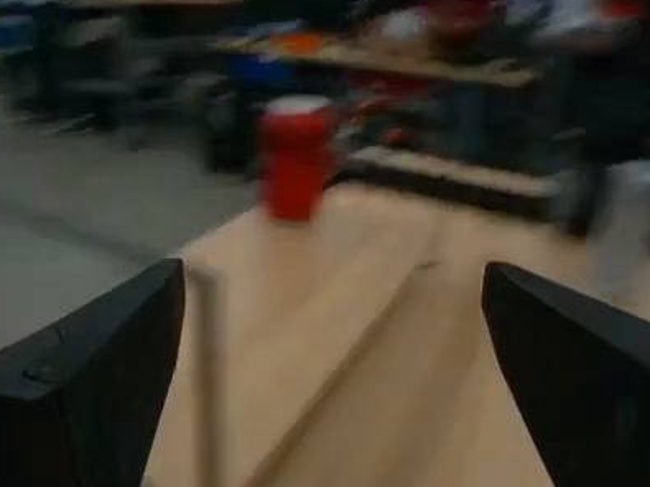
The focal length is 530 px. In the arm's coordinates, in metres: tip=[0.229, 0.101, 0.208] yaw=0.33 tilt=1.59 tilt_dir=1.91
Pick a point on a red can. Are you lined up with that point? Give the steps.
Red can: at (295, 157)
Spot straight below the gripper: below the picture
Gap right in the picture ≈ -0.011 m
Gap up in the picture ≈ 0.414 m
Picture right, in the arm's axes = (cos(yaw), sin(yaw)) = (cos(0.33), sin(0.33)) = (0.946, 0.324)
Picture up, in the arm's axes = (-sin(yaw), cos(yaw)) = (-0.324, 0.946)
Move = gap right · picture right + gap up · picture up = -0.011 · (0.946, 0.324) + 0.414 · (-0.324, 0.946) = (-0.145, 0.388) m
Goal = tip + move = (0.229, 0.101) + (-0.145, 0.388) = (0.084, 0.489) m
Distance to move = √((-0.145)² + 0.388²) = 0.414 m
Lined up (within 0.02 m)? 0.414 ≥ 0.02, so no
